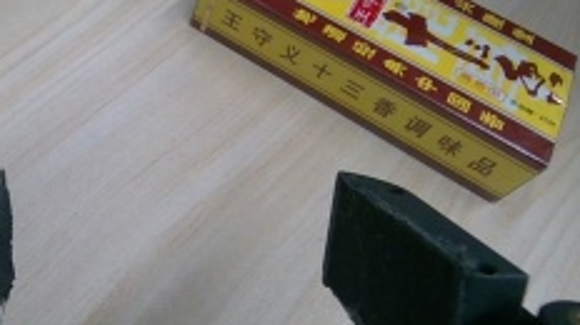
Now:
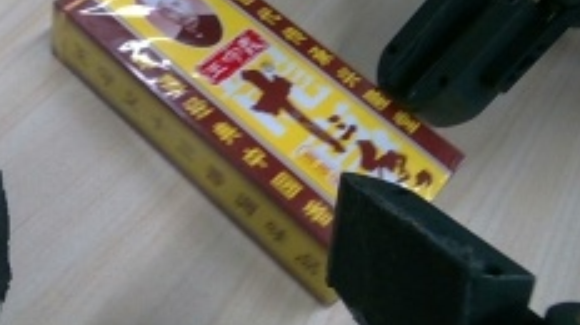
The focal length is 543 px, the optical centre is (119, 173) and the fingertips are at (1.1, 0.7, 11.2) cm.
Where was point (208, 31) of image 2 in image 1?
out of view
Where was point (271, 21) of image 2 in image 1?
out of view
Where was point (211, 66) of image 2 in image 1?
[357, 12]
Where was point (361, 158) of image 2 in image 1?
[503, 71]
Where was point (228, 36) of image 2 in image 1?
out of view
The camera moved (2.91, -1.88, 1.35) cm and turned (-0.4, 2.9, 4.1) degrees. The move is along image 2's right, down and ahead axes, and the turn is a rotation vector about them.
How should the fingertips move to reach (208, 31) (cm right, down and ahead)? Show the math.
Same point in image 1: out of view, so can't triangulate
Depth ~ 17.0 cm
Right of the camera = (x - centre x) * depth / focal length = (208 - 119) * 17.0 / 543 = 2.8 cm
Down from the camera = (y - centre y) * depth / focal length = (31 - 173) * 17.0 / 543 = -4.4 cm
Offset = (right, down, depth) - fingertips = (2.8, -4.4, 17.0) - (1.1, 0.7, 11.2) = (1.7, -5.1, 5.8) cm
Between the fingers? no
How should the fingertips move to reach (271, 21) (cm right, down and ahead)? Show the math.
Same point in image 1: out of view, so can't triangulate
Depth ~ 17.4 cm
Right of the camera = (x - centre x) * depth / focal length = (271 - 119) * 17.4 / 543 = 4.9 cm
Down from the camera = (y - centre y) * depth / focal length = (21 - 173) * 17.4 / 543 = -4.9 cm
Offset = (right, down, depth) - fingertips = (4.9, -4.9, 17.4) - (1.1, 0.7, 11.2) = (3.8, -5.6, 6.2) cm
Between the fingers? no
